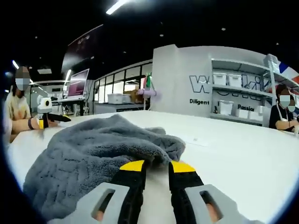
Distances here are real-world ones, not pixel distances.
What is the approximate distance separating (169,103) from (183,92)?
19.42 inches

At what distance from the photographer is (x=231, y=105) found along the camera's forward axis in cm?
153.9

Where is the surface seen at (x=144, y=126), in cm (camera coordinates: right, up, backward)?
(-5.0, -4.3, -44.2)

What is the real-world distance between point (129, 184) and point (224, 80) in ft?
6.736

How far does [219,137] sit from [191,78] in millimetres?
2438

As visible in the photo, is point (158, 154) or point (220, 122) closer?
point (158, 154)

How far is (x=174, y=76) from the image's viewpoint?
8.102 ft

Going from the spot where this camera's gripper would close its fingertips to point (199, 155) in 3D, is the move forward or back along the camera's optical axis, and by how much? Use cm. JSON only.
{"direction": "forward", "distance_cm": 7.2}

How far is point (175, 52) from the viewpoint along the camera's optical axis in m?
2.331

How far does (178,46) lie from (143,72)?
190.5 cm

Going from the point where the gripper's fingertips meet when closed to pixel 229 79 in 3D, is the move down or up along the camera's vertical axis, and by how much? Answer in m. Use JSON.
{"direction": "up", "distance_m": 0.771}

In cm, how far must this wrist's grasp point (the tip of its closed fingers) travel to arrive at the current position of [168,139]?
5.5

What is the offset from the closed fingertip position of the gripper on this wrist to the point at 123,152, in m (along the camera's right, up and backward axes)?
(-0.056, 0.005, -0.001)

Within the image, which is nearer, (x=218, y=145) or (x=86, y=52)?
(x=218, y=145)

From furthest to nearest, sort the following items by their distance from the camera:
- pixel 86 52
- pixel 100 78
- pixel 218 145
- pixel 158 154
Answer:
pixel 100 78 → pixel 86 52 → pixel 218 145 → pixel 158 154

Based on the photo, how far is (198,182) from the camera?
0.219 ft

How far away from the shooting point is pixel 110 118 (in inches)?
12.80

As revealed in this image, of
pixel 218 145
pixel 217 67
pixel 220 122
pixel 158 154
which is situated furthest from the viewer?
pixel 217 67

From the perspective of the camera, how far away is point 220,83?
1.506 metres

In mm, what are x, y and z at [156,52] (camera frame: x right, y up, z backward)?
(34, 2015, -2599)

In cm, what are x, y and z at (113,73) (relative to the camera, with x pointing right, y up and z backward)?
(-242.3, 255.7, -494.1)

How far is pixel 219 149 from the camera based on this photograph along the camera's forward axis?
0.715 feet

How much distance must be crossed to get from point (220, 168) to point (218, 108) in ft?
6.783

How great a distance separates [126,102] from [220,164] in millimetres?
2663

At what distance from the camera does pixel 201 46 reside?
6.711 feet

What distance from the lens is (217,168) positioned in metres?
0.142

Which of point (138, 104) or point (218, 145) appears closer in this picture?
point (218, 145)
